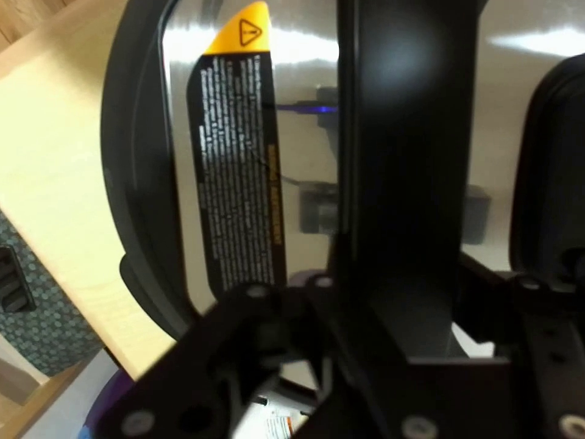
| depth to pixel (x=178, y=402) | 8 cm |
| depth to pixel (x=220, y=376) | 9 cm |
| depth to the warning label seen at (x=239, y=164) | 19 cm |
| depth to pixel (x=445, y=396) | 9 cm |
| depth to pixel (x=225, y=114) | 19 cm |
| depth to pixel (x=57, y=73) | 47 cm |
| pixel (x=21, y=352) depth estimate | 103 cm |
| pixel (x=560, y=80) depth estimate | 16 cm |
